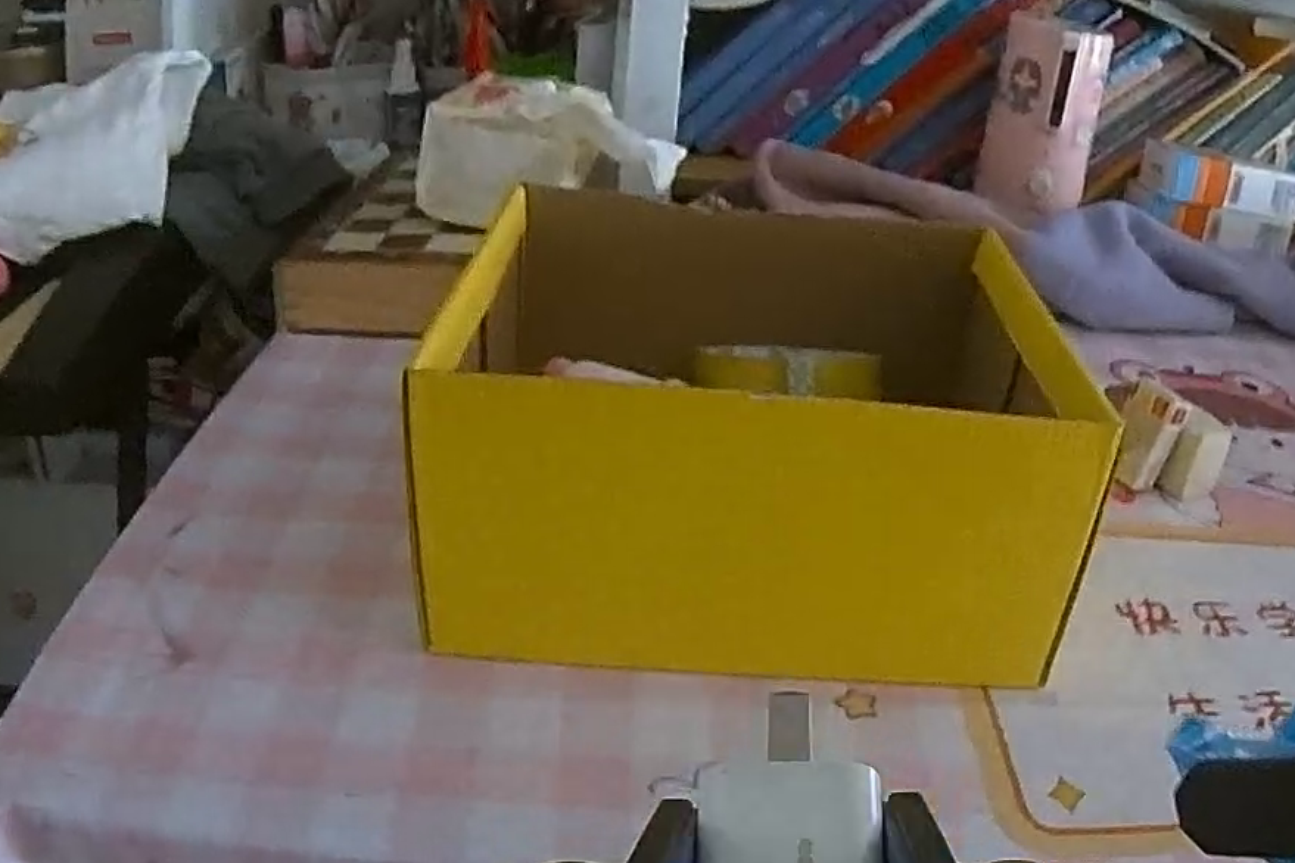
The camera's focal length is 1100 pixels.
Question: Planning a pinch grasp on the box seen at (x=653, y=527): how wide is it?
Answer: Around 23.6 cm, I'd say.

